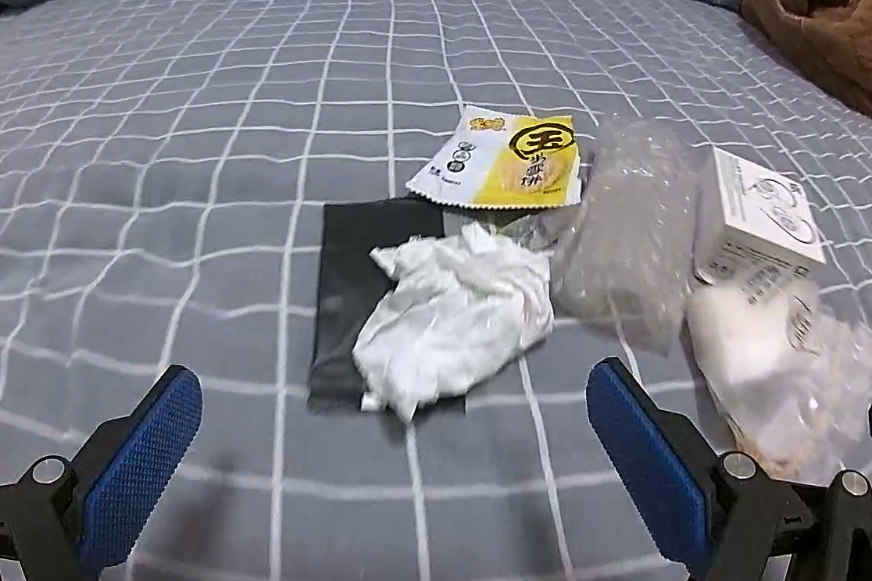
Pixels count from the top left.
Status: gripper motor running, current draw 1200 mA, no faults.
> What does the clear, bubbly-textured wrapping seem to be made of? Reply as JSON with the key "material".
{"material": "plastic"}
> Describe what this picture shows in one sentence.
A gripper with two blue-padded fingers faces a pile of wrappers, crumpled white paper, clear plastic and a small white box on a grey cloth with a white grid pattern.
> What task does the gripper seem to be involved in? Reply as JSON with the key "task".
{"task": "picking up scattered litter and packaging"}
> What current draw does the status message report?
1200 mA
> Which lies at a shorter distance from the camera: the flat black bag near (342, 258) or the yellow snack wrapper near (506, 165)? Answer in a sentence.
The flat black bag is closer to the camera.
